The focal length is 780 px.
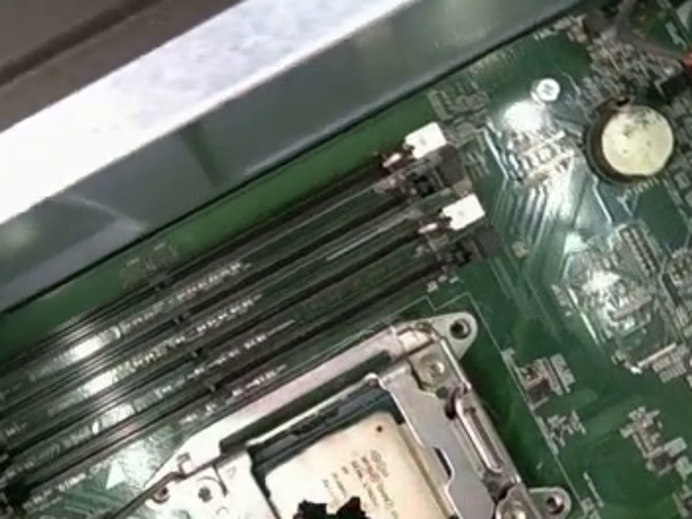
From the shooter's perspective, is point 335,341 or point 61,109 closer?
point 61,109

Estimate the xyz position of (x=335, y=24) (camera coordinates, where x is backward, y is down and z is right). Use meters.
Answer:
(-0.065, -0.019, -0.001)

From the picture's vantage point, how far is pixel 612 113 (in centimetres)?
21.5

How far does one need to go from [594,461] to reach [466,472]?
0.127ft

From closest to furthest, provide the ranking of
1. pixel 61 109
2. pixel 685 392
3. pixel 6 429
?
pixel 61 109 < pixel 6 429 < pixel 685 392

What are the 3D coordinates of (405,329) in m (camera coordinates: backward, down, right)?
(-0.211, 0.019, 0.016)

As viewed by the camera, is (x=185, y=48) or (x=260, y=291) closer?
(x=185, y=48)

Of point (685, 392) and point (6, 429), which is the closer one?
point (6, 429)

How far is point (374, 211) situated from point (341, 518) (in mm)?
88

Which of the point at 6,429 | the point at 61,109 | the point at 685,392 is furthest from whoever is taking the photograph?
the point at 685,392

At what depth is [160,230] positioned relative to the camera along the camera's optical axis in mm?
209

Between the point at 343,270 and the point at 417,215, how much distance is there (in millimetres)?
25

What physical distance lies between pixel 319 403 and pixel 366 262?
4.0 centimetres

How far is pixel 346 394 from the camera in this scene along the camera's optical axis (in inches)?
8.18

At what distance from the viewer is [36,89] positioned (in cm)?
6.2

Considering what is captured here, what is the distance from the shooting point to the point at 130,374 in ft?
0.681

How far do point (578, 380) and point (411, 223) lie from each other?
2.55 inches

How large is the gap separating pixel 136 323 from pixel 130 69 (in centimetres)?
15.4

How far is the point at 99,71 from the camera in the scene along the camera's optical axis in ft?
0.205

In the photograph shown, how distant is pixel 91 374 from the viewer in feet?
0.677

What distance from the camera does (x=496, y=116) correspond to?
219 mm

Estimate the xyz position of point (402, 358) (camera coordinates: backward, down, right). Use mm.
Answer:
(-213, 27, 15)

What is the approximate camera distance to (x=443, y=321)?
216 millimetres
